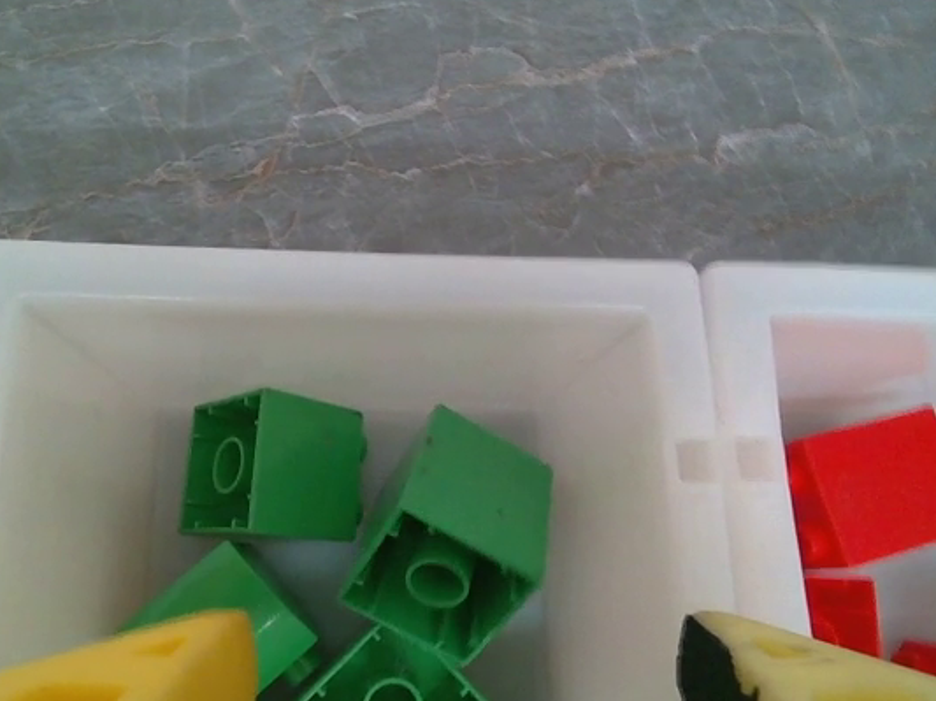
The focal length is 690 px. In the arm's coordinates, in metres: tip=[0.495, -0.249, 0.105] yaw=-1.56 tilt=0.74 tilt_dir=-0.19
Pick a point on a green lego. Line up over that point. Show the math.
Green lego: at (457, 527)
Spot straight below the gripper: (417, 631)
Error right in the picture ≈ 0.007 m
Error up in the picture ≈ 0.020 m
Picture right, in the arm's axes = (cos(yaw), sin(yaw)) = (cos(-1.56), sin(-1.56)) = (0.011, -1.000)
Picture up, in the arm's axes = (-sin(yaw), cos(yaw)) = (1.000, 0.011)
Move = error right × picture right + error up × picture up = 0.007 × (0.011, -1.000) + 0.020 × (1.000, 0.011) = (0.020, -0.007) m
New position = tip + move = (0.495, -0.249) + (0.020, -0.007) = (0.515, -0.256) m
Distance to move = √(0.020² + (-0.007)²) = 0.021 m
Lined up before the move (within 0.02 m)? 0.021 ≥ 0.02, so no
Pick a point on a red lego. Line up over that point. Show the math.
Red lego: at (878, 491)
Spot straight below the gripper: (417, 631)
Error right in the picture ≈ 0.108 m
Error up in the picture ≈ 0.028 m
Picture right, in the arm's axes = (cos(yaw), sin(yaw)) = (cos(-1.56), sin(-1.56)) = (0.011, -1.000)
Picture up, in the arm's axes = (-sin(yaw), cos(yaw)) = (1.000, 0.011)
Move = error right × picture right + error up × picture up = 0.108 × (0.011, -1.000) + 0.028 × (1.000, 0.011) = (0.029, -0.108) m
New position = tip + move = (0.495, -0.249) + (0.029, -0.108) = (0.524, -0.357) m
Distance to move = √(0.029² + (-0.108)²) = 0.112 m
Lined up before the move (within 0.02 m)? 0.112 ≥ 0.02, so no
